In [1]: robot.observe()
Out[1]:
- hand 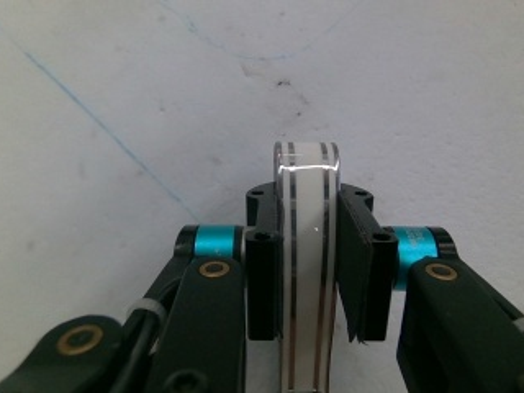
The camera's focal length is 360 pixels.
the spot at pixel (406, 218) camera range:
0.13m
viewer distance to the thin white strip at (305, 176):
0.09m
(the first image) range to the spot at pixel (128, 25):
0.14m
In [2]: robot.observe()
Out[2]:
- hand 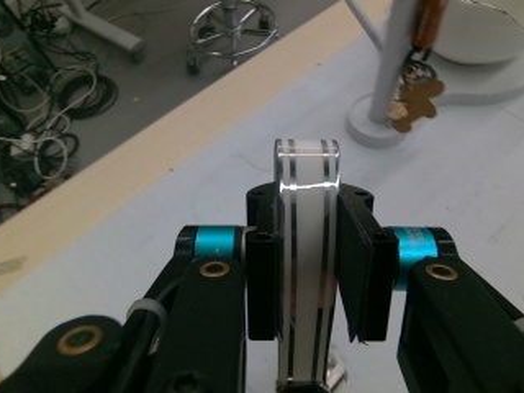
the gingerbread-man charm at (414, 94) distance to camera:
0.28m
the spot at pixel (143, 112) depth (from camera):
1.28m
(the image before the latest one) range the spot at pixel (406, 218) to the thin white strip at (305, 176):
0.06m
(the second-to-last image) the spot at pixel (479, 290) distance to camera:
0.06m
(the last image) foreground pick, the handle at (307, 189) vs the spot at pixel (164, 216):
the handle at (307, 189)
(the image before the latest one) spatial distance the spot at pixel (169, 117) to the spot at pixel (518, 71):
0.14m
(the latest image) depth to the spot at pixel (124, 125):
1.26m
